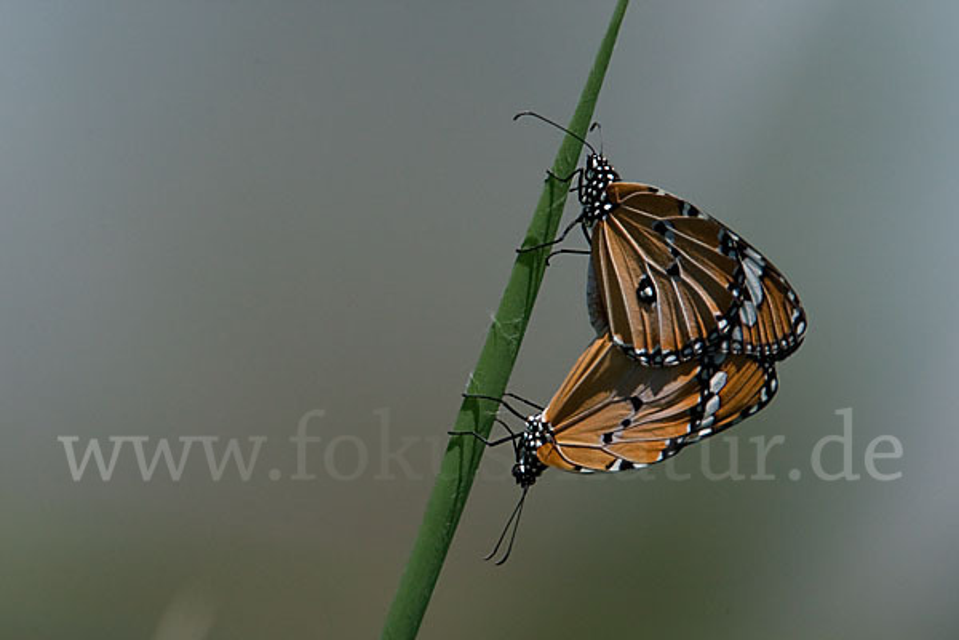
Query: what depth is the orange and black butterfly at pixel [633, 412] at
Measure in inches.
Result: 7 inches.
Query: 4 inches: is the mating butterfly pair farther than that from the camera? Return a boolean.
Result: True
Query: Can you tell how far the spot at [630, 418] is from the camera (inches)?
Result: 7 inches.
